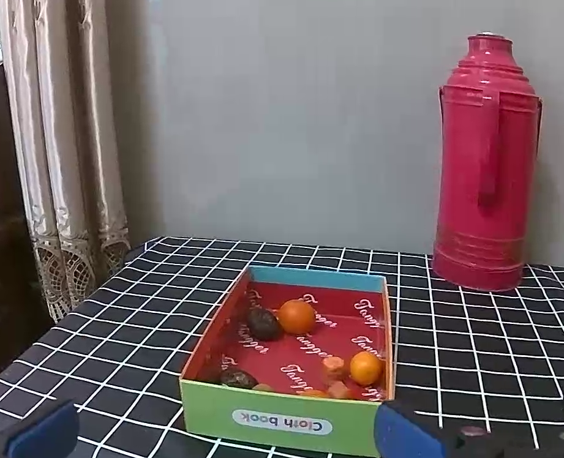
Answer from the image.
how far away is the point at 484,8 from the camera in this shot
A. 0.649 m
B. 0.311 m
A
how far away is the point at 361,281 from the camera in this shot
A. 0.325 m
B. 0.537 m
B
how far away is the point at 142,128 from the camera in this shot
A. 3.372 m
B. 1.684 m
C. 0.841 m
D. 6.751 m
C
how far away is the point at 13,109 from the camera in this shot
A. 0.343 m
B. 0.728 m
B
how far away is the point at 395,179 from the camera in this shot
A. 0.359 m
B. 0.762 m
B
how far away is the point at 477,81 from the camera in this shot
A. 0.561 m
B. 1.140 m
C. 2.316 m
A
